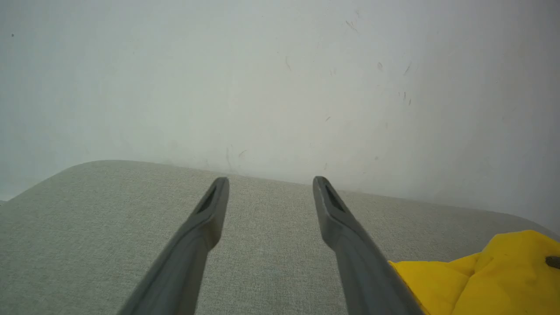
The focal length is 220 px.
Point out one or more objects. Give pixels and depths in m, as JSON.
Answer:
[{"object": "garment", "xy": [490, 279], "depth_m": 0.204}, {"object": "pale wall", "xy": [280, 78], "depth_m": 0.489}]

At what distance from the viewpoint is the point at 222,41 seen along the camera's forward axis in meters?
0.46

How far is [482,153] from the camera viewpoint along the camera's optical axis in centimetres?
55.5

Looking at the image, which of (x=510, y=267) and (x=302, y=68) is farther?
(x=302, y=68)

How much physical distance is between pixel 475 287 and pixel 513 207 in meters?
0.68

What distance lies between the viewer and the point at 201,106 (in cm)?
52.0

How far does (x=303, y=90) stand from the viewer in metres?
0.50

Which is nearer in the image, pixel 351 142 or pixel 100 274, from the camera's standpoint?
pixel 100 274

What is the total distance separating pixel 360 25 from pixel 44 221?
617 mm

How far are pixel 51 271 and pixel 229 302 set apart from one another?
18.6 cm

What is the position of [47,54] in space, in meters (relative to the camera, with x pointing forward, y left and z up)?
(0.473, 0.533, 0.225)

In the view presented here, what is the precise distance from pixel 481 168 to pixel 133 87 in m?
0.92

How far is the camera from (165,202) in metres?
0.33

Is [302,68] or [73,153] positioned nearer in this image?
[302,68]

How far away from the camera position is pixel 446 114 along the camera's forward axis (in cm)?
51.4

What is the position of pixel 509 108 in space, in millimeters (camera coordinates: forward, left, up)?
(501, -569, 105)

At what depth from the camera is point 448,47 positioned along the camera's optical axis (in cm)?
45.2

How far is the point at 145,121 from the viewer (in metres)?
0.54
